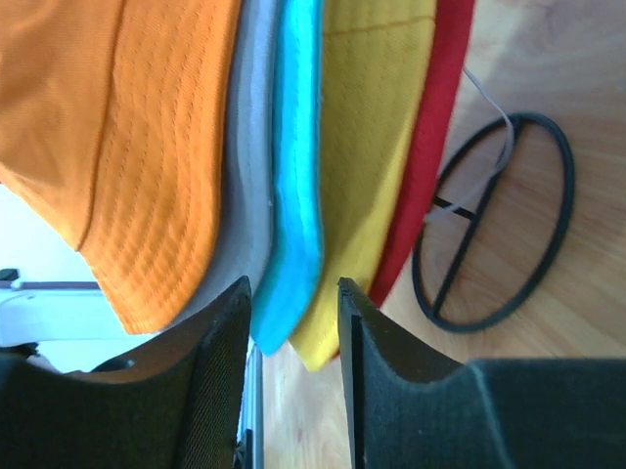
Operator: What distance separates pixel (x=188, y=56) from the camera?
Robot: around 12.9 centimeters
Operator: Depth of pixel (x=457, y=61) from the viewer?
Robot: around 12.5 centimeters
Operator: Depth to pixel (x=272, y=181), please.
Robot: around 13.3 centimeters
